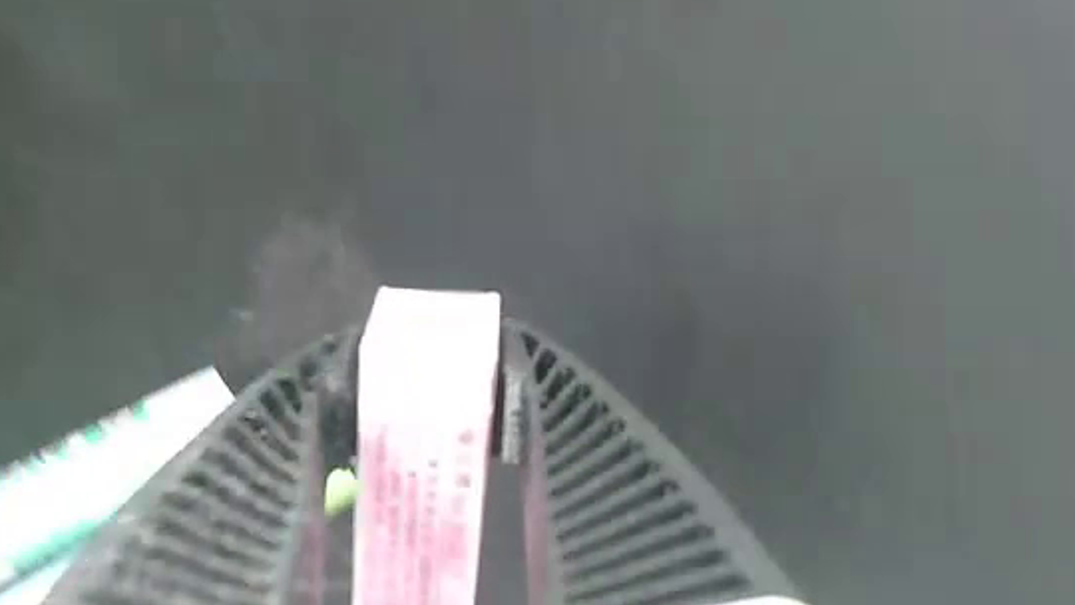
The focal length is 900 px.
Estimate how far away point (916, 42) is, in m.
0.40
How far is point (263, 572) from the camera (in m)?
0.09
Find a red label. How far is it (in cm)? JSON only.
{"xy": [425, 498], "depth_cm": 12.2}
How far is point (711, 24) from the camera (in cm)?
37.2
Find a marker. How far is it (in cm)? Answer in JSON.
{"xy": [52, 502], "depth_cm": 24.5}
